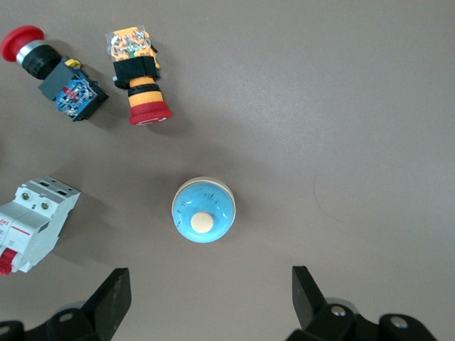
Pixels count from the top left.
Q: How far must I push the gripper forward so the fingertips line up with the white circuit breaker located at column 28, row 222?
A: 6.3 cm
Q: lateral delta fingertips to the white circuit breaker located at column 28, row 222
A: Left 15.3 cm
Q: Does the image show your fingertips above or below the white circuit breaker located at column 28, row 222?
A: Below
